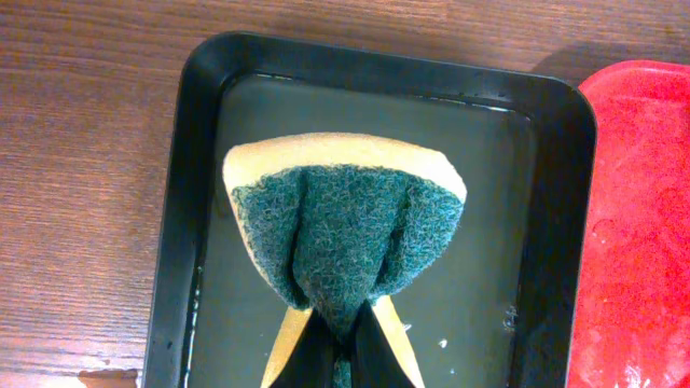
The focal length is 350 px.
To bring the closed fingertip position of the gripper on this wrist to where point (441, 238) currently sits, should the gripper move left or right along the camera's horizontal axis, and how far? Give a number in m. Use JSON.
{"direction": "right", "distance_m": 0.024}

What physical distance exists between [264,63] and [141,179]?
93 mm

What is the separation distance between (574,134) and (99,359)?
0.27 metres

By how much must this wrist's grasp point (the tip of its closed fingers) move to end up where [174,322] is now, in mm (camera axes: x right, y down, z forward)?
(-81, 27, 71)

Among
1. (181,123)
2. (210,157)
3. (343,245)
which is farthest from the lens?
(210,157)

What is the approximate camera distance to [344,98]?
191 mm

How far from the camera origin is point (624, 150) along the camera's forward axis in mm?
200

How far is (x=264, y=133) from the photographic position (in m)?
0.19

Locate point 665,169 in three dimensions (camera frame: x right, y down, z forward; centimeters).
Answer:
(18.5, -1.5, 20.1)

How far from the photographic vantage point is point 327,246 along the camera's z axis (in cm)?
7.9

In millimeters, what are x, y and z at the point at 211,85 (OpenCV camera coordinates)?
(-67, -54, 174)

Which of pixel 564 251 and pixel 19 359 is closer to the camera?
pixel 564 251

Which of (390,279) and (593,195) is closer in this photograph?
(390,279)

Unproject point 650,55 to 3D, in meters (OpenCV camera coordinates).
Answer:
(0.178, -0.082, 0.203)

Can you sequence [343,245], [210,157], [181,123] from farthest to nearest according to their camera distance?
1. [210,157]
2. [181,123]
3. [343,245]

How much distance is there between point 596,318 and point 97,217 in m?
0.29

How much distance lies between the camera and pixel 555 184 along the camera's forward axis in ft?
0.58

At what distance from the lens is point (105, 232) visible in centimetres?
19.0

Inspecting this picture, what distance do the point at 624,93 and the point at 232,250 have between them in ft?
0.78

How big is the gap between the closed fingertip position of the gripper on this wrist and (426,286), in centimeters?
10.9

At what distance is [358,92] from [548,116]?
0.327 ft

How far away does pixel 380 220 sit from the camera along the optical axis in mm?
79

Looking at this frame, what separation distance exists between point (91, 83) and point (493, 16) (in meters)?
0.23

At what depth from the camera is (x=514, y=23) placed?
200mm

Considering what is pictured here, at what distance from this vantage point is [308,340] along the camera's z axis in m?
0.07

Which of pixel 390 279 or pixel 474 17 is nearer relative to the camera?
pixel 390 279

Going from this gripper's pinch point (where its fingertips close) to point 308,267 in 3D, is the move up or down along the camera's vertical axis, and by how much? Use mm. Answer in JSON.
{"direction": "up", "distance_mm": 17}
